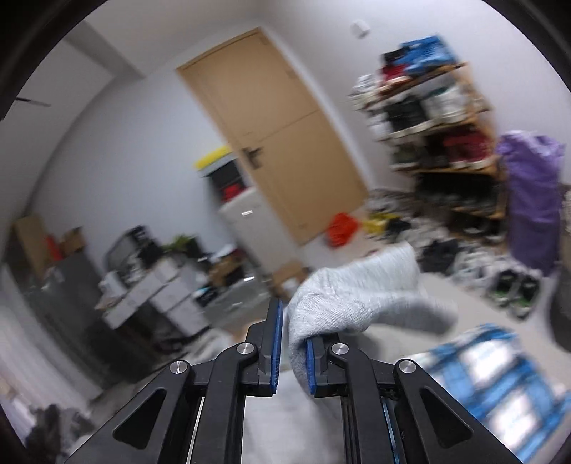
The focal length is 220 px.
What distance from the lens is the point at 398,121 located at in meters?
0.824

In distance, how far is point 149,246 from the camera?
1394mm

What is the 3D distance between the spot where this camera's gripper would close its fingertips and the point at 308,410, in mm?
282

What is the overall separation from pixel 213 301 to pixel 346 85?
181.6 cm

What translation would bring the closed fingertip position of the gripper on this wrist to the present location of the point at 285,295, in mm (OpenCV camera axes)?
(-54, 279, 1297)

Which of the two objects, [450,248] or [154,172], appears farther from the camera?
[154,172]

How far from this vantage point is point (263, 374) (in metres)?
0.070

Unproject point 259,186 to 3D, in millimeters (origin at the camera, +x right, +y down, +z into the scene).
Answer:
(-294, -540, 1875)

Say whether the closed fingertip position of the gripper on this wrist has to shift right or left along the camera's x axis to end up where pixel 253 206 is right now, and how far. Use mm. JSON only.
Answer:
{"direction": "left", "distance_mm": 259}

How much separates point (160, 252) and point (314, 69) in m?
2.016

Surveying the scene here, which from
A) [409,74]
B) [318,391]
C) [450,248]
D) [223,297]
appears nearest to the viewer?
[318,391]

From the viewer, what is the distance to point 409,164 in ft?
3.277

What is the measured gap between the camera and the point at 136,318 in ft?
5.911

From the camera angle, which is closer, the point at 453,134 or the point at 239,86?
the point at 453,134

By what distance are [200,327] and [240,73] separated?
89.24 inches

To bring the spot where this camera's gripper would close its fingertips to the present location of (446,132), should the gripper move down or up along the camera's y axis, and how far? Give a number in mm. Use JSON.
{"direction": "up", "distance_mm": 507}

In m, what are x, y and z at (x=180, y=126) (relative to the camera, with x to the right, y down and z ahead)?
(-1.006, -1.071, 1.557)

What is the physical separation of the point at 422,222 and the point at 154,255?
1869mm

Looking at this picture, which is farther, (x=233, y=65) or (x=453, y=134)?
(x=233, y=65)

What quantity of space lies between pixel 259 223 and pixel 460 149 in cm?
123.6

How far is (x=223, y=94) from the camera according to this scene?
1.566 metres

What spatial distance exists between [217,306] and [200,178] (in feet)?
3.638

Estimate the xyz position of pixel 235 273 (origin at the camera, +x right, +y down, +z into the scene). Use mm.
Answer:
(-367, 163, 1369)

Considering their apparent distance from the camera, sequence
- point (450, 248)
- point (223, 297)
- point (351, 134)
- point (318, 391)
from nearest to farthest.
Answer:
point (318, 391) → point (450, 248) → point (223, 297) → point (351, 134)

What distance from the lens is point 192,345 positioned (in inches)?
64.82

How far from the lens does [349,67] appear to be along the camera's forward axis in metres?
1.121

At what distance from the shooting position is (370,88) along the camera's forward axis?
2.870 feet
